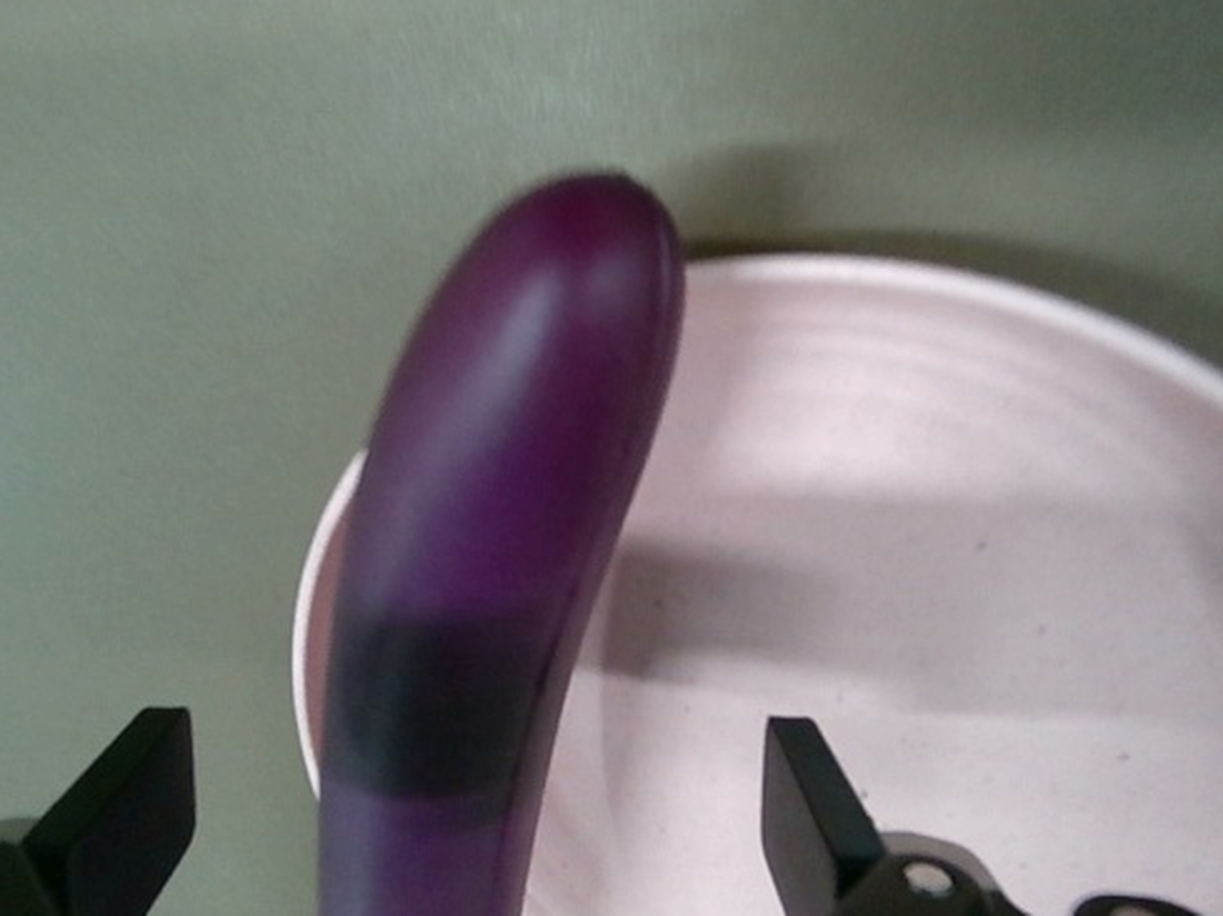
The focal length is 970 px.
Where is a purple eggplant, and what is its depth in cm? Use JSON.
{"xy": [508, 471], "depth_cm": 11.6}
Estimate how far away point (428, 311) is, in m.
0.120
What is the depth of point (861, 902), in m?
0.102
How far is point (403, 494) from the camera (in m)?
0.122
